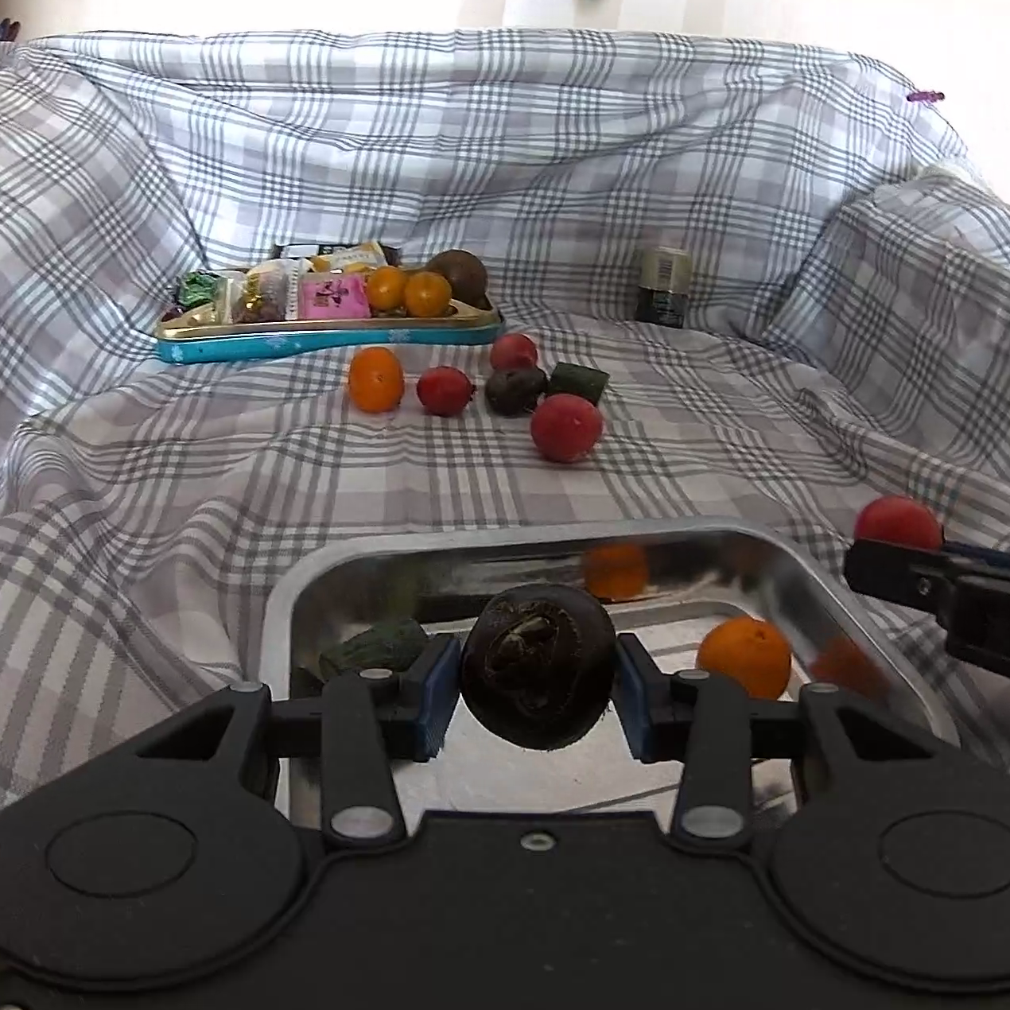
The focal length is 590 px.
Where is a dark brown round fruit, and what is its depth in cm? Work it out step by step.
Location: (538, 666)
Endpoints: (528, 748), (548, 584)
Apparent size = √((548 − 528)² + (748 − 584)²) = 165 px
Physical size ≈ 4.0 cm
Distance from the camera = focal length × physical size / apparent size = 590 × 4.0 / 165 = 14.3 cm
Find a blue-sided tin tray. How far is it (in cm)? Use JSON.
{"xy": [327, 342], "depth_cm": 43.2}
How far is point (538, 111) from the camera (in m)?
0.539
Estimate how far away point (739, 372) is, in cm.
53.8
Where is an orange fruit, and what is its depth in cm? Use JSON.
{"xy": [377, 377], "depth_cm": 35.7}
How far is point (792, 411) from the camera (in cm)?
48.0
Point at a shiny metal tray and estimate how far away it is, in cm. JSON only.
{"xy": [279, 618], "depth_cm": 20.7}
